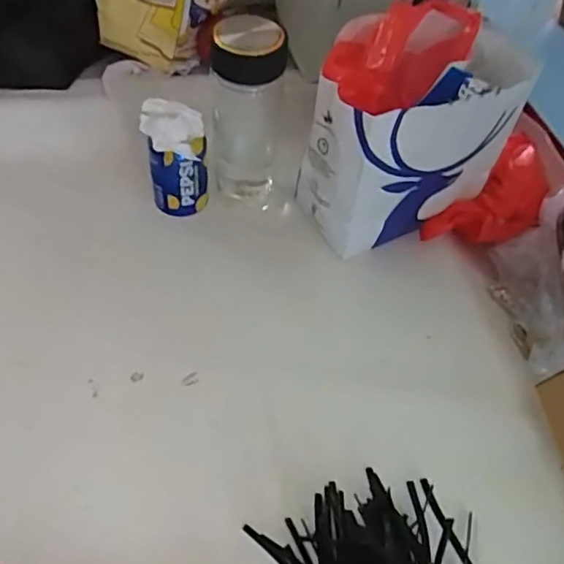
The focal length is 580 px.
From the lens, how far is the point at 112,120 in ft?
2.450

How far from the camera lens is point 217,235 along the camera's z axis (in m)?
0.706

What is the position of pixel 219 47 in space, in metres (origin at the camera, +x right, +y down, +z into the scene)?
(-0.061, -0.228, 0.560)

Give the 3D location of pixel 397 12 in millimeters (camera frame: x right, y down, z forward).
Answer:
(114, -267, 574)

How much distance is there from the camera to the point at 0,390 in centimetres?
57.7

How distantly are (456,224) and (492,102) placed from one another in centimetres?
17.4

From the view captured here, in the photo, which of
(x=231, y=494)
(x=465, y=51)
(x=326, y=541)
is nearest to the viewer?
(x=326, y=541)

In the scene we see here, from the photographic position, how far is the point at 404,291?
0.658 meters

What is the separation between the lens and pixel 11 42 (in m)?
0.745

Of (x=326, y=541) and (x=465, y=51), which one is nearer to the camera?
(x=326, y=541)

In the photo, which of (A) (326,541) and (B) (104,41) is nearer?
(A) (326,541)

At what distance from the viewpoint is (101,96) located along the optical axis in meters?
0.749

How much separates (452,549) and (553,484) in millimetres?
134

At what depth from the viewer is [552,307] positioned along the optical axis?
2.188 feet

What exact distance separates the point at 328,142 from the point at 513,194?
29.1 centimetres

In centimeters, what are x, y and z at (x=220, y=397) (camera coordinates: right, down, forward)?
(-6.3, 11.7, 58.9)

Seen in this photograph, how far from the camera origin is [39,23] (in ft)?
2.422

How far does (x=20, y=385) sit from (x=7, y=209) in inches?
9.20

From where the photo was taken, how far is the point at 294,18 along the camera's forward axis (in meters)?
0.869

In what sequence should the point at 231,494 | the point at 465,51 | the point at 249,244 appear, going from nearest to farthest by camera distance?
the point at 231,494 → the point at 465,51 → the point at 249,244

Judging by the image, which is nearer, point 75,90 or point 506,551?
point 506,551

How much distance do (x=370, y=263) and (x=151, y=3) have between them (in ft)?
1.352

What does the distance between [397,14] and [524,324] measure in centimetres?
37.5
